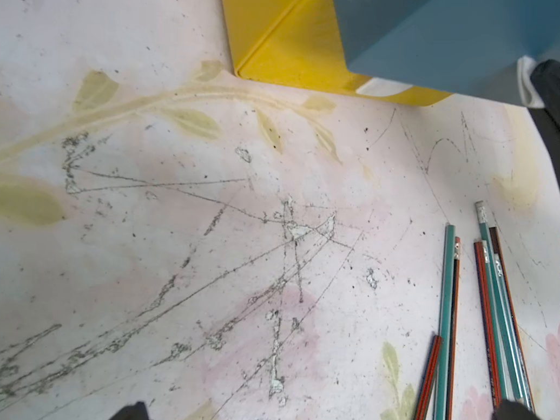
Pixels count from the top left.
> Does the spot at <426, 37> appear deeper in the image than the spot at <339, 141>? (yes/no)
no
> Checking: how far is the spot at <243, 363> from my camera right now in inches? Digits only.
7.0
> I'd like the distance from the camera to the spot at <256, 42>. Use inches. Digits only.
7.1
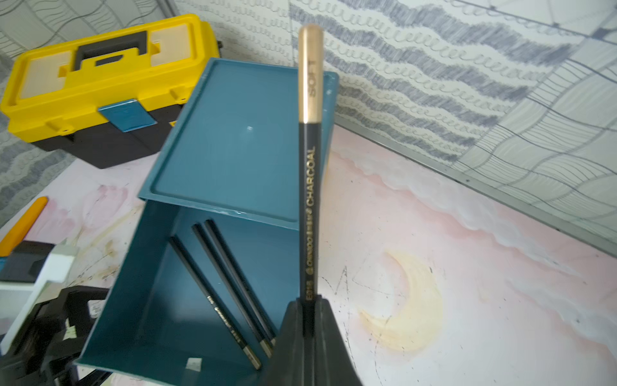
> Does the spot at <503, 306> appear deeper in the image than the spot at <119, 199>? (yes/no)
no
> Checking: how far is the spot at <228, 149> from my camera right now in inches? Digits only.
9.7
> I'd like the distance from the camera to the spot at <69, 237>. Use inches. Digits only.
17.5
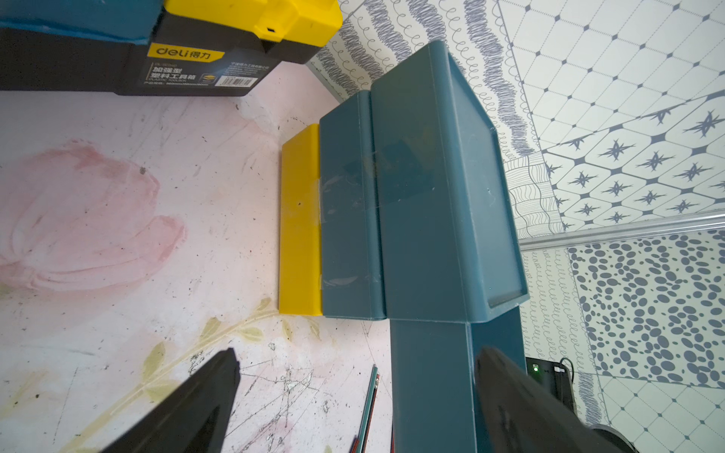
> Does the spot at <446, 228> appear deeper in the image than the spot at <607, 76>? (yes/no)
no
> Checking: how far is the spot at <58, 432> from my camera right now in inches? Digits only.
6.5
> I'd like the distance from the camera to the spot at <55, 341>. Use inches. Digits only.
6.8
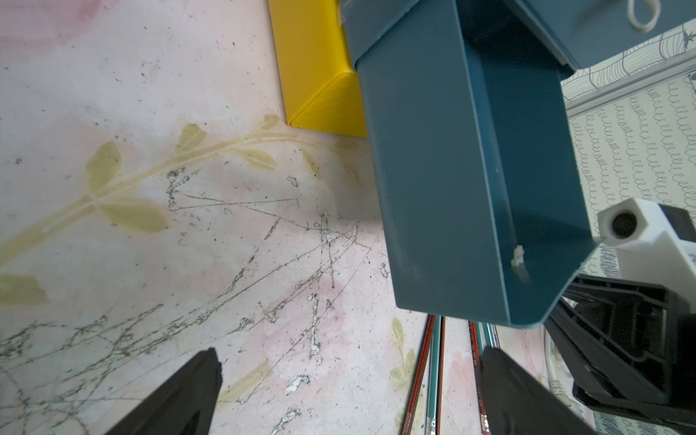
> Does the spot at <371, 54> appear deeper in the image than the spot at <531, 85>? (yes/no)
no
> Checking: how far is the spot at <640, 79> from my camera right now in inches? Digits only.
24.2
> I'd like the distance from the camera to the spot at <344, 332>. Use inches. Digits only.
8.4
